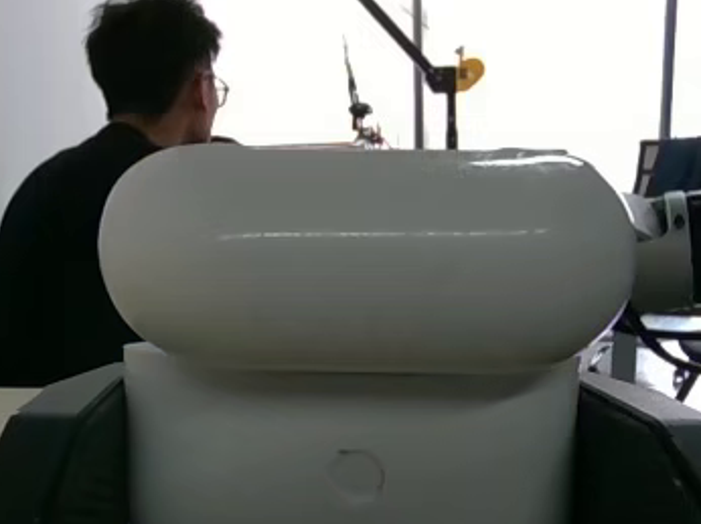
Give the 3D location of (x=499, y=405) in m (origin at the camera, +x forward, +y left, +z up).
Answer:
(0.085, -0.016, -0.015)

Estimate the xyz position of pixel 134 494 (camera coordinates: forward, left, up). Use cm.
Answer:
(8.8, 2.5, -2.7)

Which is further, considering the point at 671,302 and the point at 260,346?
the point at 671,302

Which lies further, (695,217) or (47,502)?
(695,217)

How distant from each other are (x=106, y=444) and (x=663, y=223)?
33.7 cm

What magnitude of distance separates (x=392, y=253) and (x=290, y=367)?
1.6cm

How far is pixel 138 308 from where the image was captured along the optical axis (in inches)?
3.15

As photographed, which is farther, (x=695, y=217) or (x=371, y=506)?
(x=695, y=217)

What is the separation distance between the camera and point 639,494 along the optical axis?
77 millimetres

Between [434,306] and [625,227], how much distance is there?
21 millimetres

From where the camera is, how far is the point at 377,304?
7.8cm

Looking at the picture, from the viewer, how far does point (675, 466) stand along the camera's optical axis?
73mm

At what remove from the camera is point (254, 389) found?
0.085 meters

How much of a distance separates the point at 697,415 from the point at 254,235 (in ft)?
0.155

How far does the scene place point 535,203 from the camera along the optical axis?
0.266 ft

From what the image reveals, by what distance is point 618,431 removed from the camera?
0.083 m

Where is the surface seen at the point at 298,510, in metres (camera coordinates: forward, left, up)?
(0.085, 0.006, -0.027)

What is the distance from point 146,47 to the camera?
1.095 meters

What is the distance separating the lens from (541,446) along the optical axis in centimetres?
8.6
